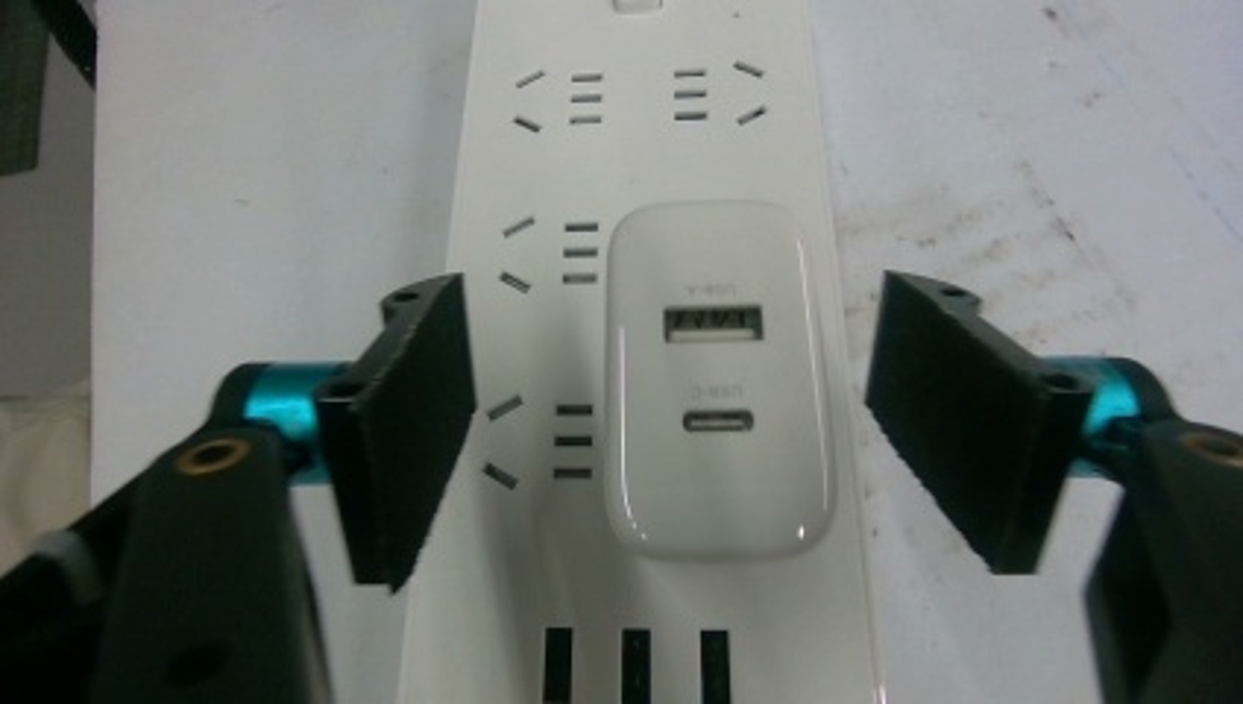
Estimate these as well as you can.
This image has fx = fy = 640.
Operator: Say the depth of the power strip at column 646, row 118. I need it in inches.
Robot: Around 6.0 in.
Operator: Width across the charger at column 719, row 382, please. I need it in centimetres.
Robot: Roughly 4.1 cm.
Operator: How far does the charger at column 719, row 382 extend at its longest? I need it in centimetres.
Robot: close to 7.4 cm
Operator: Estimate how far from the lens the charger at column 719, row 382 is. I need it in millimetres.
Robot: The depth is 124 mm.
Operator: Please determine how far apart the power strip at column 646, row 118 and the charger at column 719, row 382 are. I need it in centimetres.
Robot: Estimated: 6.9 cm.
